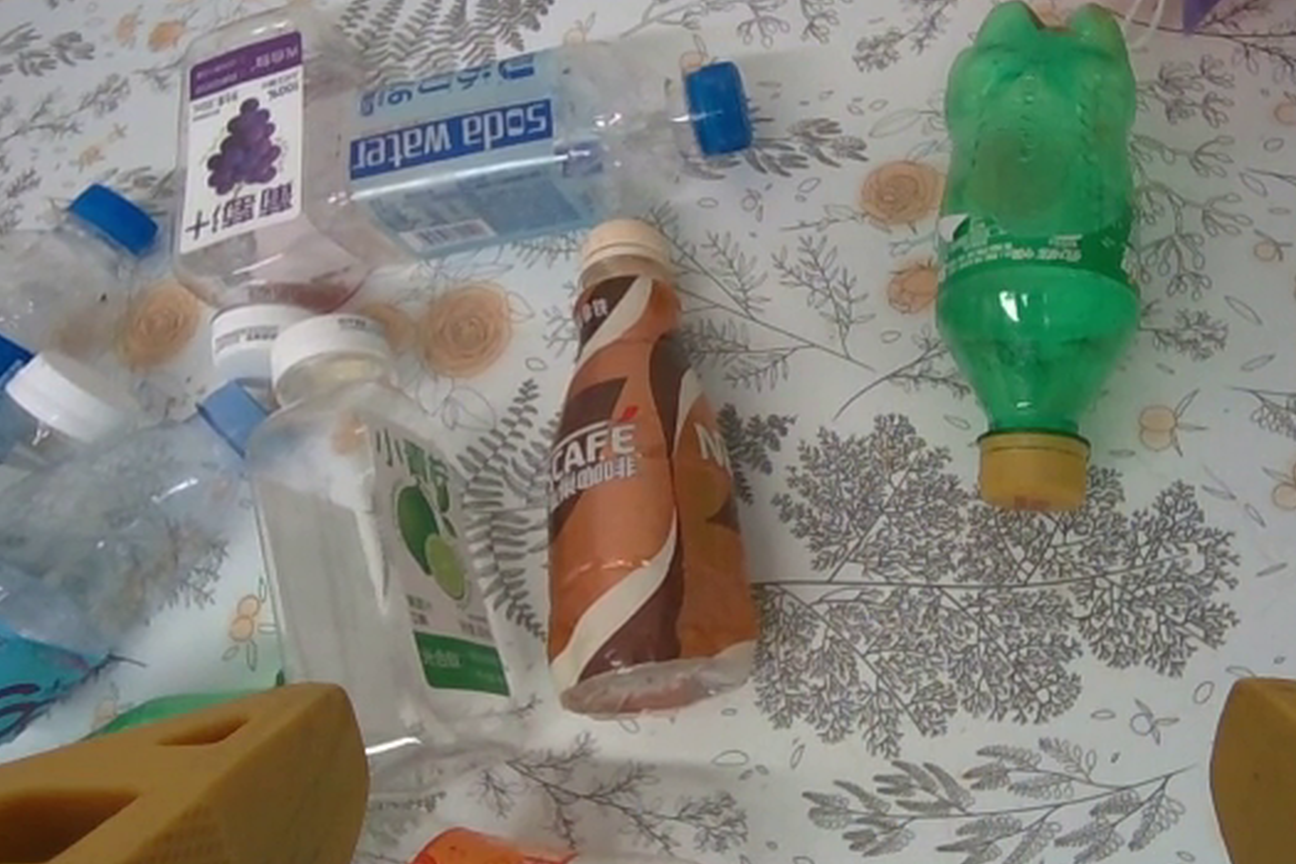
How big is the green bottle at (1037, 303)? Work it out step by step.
Actual span ≈ 14.9 cm
Opposite edges: (1028, 506), (1050, 28)
Apparent span = √((1050 - 1028)² + (506 - 28)²) = 479 px
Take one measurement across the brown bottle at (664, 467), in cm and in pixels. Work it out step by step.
Actual span ≈ 5.2 cm
Opposite edges: (551, 467), (726, 467)
Apparent span = 726 - 551 = 175 px
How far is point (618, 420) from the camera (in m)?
0.290
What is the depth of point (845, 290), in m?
0.351
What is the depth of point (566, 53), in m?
0.344
